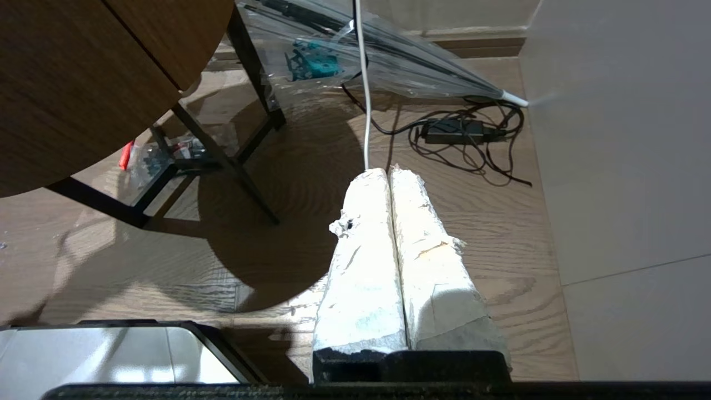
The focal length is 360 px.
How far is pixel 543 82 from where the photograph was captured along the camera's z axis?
0.651 m

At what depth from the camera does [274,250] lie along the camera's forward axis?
2.244 ft

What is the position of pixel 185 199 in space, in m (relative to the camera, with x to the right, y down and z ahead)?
(-0.346, -0.010, 0.723)

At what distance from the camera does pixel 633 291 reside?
0.431 m

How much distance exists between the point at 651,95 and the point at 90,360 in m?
0.698

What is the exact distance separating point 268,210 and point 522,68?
23.76 inches

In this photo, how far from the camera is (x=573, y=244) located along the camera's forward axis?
1.860 ft

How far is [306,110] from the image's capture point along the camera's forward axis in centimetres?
75.9

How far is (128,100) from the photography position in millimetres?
253

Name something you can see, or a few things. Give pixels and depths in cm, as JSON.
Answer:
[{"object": "adapter", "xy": [452, 130], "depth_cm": 71.6}]

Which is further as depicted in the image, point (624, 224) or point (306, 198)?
point (306, 198)

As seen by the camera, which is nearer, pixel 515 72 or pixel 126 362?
pixel 126 362

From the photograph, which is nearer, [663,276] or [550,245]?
[663,276]

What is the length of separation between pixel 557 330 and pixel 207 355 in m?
0.551

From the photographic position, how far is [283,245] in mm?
686

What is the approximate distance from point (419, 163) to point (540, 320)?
1.165 feet

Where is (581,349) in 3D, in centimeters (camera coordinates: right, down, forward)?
(36.1, 23.1, 55.9)

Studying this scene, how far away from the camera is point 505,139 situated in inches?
27.84
